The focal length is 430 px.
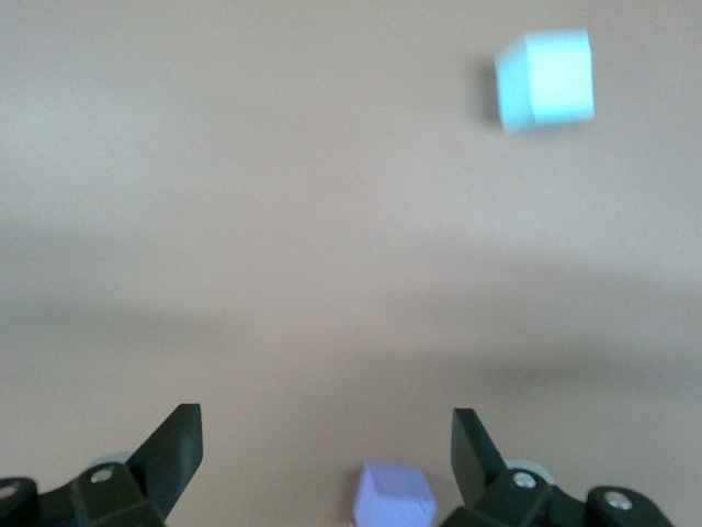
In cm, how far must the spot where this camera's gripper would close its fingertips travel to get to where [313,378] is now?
27.4

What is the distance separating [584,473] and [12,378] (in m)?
0.609

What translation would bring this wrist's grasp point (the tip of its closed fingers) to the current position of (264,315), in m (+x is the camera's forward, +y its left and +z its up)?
(0.254, 0.078, 0.016)

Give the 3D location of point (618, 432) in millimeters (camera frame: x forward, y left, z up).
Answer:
(491, -307, -191)

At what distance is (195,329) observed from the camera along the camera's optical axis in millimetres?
410

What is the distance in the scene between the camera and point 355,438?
17.59 inches

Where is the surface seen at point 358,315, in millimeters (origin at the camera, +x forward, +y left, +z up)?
(431, -4, -48)

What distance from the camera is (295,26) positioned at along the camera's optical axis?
0.392 metres

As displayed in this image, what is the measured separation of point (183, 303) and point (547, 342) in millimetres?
383

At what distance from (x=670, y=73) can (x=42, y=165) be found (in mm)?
629

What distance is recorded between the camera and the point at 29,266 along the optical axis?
0.383 m

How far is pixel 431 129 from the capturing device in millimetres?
421

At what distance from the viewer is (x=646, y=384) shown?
1.606ft

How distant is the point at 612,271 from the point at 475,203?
17.9cm

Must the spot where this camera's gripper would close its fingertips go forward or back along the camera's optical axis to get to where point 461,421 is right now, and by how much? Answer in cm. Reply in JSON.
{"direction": "back", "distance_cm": 2.6}

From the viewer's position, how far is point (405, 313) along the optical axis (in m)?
0.438

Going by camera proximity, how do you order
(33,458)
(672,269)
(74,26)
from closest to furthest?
(74,26), (33,458), (672,269)

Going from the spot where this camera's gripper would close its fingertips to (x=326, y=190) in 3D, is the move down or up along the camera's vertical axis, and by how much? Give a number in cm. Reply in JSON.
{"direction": "up", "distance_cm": 13.8}

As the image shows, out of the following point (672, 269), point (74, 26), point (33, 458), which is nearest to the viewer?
point (74, 26)

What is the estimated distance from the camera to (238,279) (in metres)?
0.411

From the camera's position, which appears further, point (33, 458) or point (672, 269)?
point (672, 269)

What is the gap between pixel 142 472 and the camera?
0.373ft

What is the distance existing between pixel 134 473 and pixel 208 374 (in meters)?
0.320

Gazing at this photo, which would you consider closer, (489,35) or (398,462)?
(489,35)

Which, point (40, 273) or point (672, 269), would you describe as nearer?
point (40, 273)

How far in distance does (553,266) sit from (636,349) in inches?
5.80

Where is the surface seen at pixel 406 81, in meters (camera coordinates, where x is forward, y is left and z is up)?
(0.412, -0.051, 0.181)
